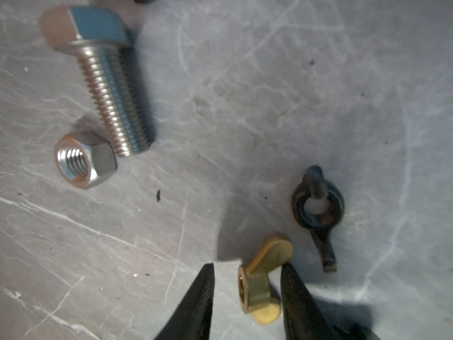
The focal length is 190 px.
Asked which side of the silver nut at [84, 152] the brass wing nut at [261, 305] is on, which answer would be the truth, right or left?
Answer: right
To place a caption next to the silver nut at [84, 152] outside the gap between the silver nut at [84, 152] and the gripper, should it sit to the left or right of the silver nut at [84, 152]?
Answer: left
